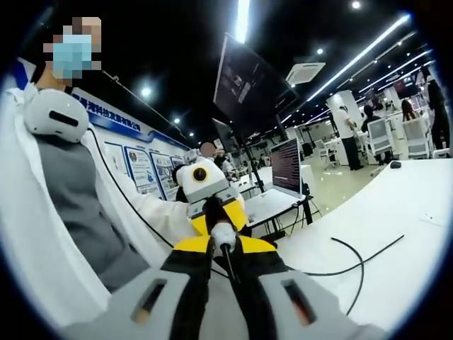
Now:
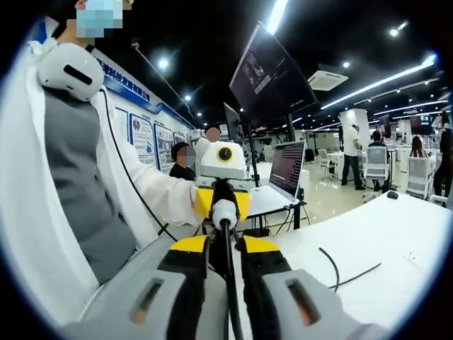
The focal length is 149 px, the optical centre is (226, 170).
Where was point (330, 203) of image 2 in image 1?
[338, 190]
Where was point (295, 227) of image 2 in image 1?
[308, 223]
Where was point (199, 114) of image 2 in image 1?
[191, 134]
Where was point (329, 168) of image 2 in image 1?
[329, 157]
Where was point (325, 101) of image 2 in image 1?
[310, 92]
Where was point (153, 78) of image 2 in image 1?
[140, 108]
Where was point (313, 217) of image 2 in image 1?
[325, 209]
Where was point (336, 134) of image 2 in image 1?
[328, 122]
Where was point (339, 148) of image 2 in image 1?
[334, 134]
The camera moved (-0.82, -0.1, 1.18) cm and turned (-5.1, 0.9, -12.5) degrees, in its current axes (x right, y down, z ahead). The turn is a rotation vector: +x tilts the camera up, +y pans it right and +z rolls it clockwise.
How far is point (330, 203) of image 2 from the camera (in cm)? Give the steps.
Same point in image 1: (338, 190)
Lens distortion: too large to triangulate
Estimated depth ≈ 221.0 cm
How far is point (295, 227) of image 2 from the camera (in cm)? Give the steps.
Same point in image 1: (308, 223)
Lens distortion: too large to triangulate
Estimated depth ≈ 68.7 cm
